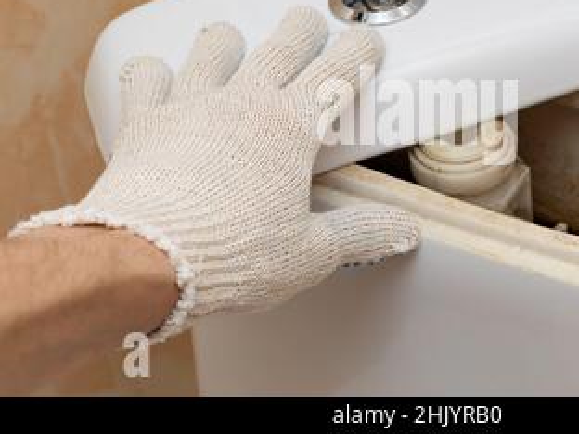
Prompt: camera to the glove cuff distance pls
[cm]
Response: 97.7 centimeters

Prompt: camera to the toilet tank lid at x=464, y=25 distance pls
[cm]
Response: 109.9 centimeters

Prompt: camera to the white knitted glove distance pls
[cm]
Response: 102.2 centimeters

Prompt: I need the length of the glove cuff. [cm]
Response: 9.5 centimeters

